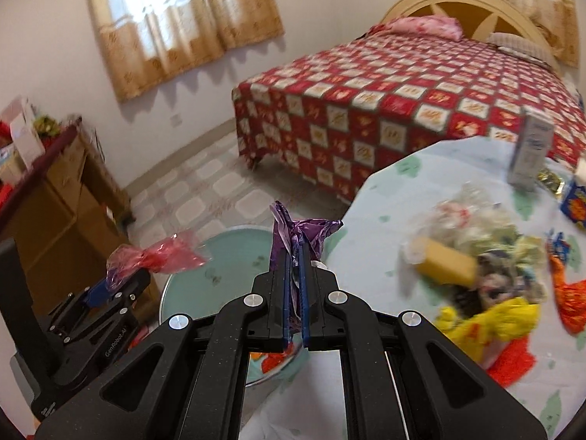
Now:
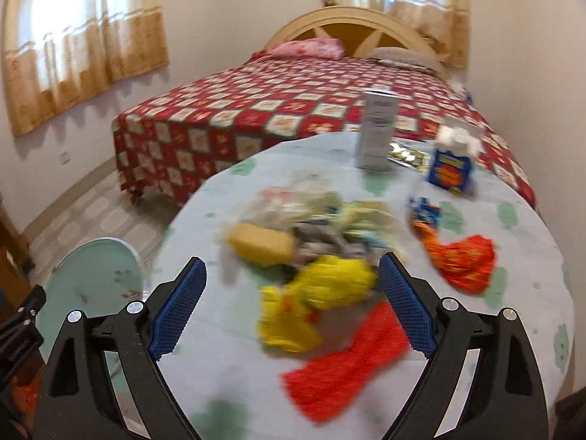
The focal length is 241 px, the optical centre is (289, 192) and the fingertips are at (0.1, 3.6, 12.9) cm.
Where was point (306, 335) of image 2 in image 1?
[475, 355]
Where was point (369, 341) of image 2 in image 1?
[509, 364]
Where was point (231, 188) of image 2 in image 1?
[400, 190]
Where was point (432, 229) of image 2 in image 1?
[563, 266]
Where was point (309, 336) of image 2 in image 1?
[476, 355]
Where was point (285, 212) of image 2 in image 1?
[469, 235]
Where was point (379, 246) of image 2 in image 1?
[533, 281]
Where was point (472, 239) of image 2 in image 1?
[585, 283]
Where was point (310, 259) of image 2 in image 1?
[494, 290]
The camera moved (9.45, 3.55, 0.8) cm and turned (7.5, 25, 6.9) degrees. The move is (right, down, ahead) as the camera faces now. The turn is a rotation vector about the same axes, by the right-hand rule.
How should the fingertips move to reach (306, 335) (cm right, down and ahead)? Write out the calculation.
Same point in image 1: (475, 355)
Lens distortion: too large to triangulate
Depth by eye ≈ 14.8 cm
Right of the camera ≈ 1.2 cm
Down from the camera ≈ 10.1 cm
From the fingertips = (right, down, depth) - fingertips = (1.2, 10.1, 14.8) - (0.1, 3.6, 12.9) = (1.1, 6.5, 1.9) cm
Between the fingers? no
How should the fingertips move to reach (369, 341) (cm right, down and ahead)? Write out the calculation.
Same point in image 1: (509, 364)
Lens distortion: too large to triangulate
Depth by eye ≈ 14.5 cm
Right of the camera ≈ 5.9 cm
Down from the camera ≈ 10.9 cm
From the fingertips = (right, down, depth) - fingertips = (5.9, 10.9, 14.5) - (0.1, 3.6, 12.9) = (5.8, 7.3, 1.6) cm
Between the fingers? no
